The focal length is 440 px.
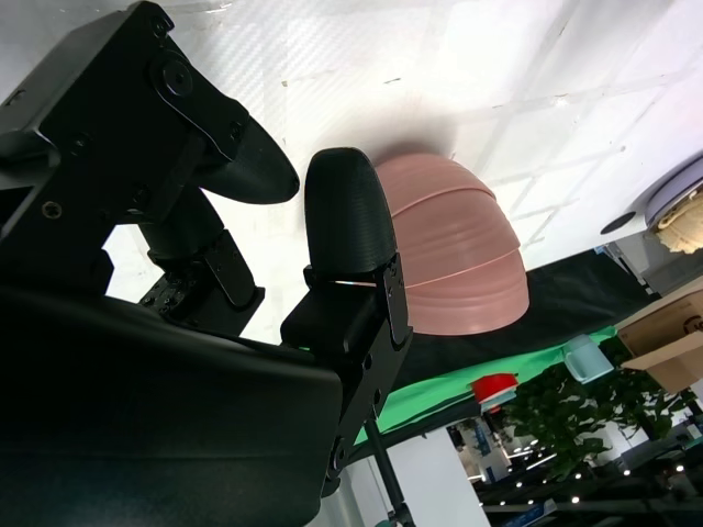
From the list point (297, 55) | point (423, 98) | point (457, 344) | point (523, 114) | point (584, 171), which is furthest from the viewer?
point (457, 344)

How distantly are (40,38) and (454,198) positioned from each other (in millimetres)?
225

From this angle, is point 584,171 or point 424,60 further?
point 584,171

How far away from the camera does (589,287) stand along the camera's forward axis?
3.004 ft

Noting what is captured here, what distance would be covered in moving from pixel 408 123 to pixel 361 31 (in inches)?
3.49

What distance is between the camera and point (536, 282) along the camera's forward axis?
0.883 m

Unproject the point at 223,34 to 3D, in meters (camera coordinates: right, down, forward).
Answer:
(-0.059, -0.106, 0.195)

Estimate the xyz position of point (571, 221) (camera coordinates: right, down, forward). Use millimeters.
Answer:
(335, -70, 664)

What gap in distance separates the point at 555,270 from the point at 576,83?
0.630 metres

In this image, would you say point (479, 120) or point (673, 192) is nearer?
point (479, 120)

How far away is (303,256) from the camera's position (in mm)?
402

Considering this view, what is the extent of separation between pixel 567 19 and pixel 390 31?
13.4 centimetres

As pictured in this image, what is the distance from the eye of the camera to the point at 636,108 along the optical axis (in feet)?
1.409

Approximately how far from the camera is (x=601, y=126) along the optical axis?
0.433 meters

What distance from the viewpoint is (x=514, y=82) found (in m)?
0.316

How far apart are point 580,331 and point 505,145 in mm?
622

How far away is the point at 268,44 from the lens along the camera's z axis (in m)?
0.209

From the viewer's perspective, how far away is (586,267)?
934 millimetres

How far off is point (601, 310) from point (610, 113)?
60.2 centimetres

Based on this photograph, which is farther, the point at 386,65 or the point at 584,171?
the point at 584,171

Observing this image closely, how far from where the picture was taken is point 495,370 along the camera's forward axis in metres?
0.848

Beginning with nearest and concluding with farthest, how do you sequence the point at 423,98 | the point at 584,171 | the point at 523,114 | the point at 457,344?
the point at 423,98, the point at 523,114, the point at 584,171, the point at 457,344

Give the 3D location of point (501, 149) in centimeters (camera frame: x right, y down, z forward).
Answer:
(13.3, -10.6, 39.1)
